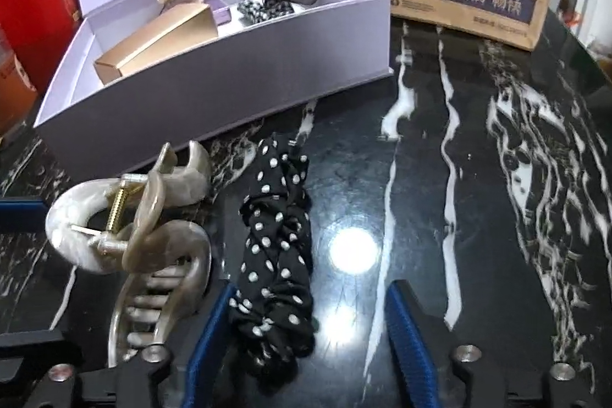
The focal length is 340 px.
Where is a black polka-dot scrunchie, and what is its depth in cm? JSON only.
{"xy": [270, 309], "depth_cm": 10.7}
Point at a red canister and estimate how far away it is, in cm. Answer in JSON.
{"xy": [48, 21], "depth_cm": 23.2}
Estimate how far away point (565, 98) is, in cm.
19.1
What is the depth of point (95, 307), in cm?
13.4
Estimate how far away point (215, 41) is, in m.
0.15
